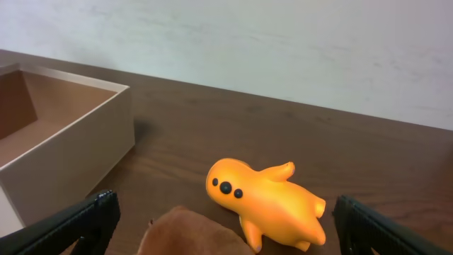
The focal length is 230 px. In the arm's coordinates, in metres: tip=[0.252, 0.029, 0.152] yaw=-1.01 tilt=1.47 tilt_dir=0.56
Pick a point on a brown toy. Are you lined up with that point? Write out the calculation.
Brown toy: pixel (195, 234)
Going straight down, the gripper lands: below the image
Error right in the image ~ -0.017 m
Error up in the image ~ 0.056 m
Image right, in the arm's axes = (cos(yaw), sin(yaw)) = (cos(-1.01), sin(-1.01)) = (0.532, -0.847)
Image up, in the arm's axes = (-sin(yaw), cos(yaw)) = (0.847, 0.532)
Move = error right * image right + error up * image up = -0.017 * (0.532, -0.847) + 0.056 * (0.847, 0.532) = (0.038, 0.044) m
New position = tip + move = (0.252, 0.029) + (0.038, 0.044) = (0.290, 0.073) m
Length of the move = sqrt(0.038**2 + 0.044**2) = 0.058 m
Lined up (within 0.02 m)? 0.058 >= 0.02, so no
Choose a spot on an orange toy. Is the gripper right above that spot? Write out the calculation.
Orange toy: pixel (272, 199)
Going straight down, the gripper lands: below the image
Error right in the image ~ 0.058 m
Error up in the image ~ 0.105 m
Image right, in the arm's axes = (cos(yaw), sin(yaw)) = (cos(-1.01), sin(-1.01)) = (0.532, -0.847)
Image up, in the arm's axes = (-sin(yaw), cos(yaw)) = (0.847, 0.532)
Move = error right * image right + error up * image up = 0.058 * (0.532, -0.847) + 0.105 * (0.847, 0.532) = (0.120, 0.007) m
New position = tip + move = (0.252, 0.029) + (0.120, 0.007) = (0.372, 0.036) m
Length of the move = sqrt(0.120**2 + 0.007**2) = 0.120 m
Lined up (within 0.02 m)? 0.120 >= 0.02, so no
